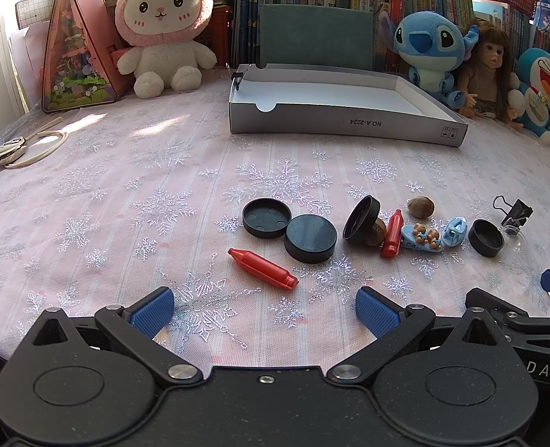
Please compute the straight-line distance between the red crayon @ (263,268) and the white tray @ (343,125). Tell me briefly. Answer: 0.203 metres
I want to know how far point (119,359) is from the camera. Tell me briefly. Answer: 0.057 metres.
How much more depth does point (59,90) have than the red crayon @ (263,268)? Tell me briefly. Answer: It's 0.209 metres farther away.
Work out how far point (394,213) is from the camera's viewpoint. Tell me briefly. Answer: It's about 0.199 metres away.
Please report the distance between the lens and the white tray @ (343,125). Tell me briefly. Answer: It's about 0.289 metres away.
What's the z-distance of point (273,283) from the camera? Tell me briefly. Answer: Approximately 0.159 metres.
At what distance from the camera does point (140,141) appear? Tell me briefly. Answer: I'd estimate 0.281 metres.
